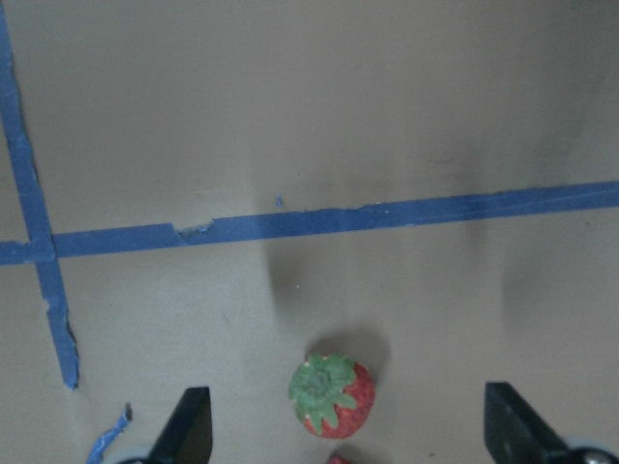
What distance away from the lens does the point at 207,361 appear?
7.45 inches

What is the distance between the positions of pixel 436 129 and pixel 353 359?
0.322ft

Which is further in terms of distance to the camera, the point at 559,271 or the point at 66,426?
the point at 66,426

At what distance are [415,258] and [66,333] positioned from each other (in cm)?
14.8

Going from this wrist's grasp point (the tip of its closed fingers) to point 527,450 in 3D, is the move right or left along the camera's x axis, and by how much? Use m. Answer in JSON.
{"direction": "right", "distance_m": 0.044}

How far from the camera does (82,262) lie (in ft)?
0.593

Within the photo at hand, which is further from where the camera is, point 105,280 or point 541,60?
point 105,280

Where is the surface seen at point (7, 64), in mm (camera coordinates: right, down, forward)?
(-112, -63, 164)

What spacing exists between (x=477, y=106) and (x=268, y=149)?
0.078m

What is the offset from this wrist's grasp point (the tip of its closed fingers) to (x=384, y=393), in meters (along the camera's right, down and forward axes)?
(0.019, 0.011, 0.031)

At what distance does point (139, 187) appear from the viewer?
0.173 m

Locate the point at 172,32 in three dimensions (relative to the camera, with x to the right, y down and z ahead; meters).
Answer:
(-0.049, -0.072, 0.160)

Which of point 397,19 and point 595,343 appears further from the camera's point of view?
point 595,343

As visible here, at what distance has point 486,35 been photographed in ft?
0.516

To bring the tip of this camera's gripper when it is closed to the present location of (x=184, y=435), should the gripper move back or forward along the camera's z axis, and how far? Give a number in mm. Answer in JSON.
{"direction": "back", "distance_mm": 44}

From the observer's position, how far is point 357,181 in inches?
6.70

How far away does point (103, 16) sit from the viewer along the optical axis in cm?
16.0

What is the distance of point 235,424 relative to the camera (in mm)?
196

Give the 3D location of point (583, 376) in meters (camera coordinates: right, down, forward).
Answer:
(0.113, 0.059, 0.186)

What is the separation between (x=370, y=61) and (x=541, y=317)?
12.1 cm

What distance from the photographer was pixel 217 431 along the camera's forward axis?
0.197m

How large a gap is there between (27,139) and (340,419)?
157mm

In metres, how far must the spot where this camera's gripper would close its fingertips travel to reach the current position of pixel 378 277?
0.047

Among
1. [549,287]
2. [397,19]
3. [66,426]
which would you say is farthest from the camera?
[66,426]

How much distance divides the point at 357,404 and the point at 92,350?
0.113 meters

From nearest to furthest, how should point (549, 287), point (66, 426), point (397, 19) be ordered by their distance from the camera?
point (397, 19) → point (549, 287) → point (66, 426)

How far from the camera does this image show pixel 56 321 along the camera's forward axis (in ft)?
0.614
